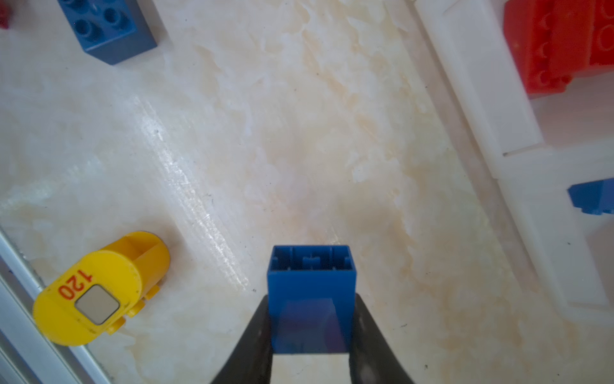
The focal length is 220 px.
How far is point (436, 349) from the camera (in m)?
0.19
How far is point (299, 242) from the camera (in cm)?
16.6
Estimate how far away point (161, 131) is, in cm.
14.6
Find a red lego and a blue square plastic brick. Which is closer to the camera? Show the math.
Red lego: pixel (527, 19), depth: about 14.2 cm
Blue square plastic brick: pixel (312, 272), depth: about 7.4 cm
Compare the depths: 7.4 < 14.2
Closer: blue square plastic brick
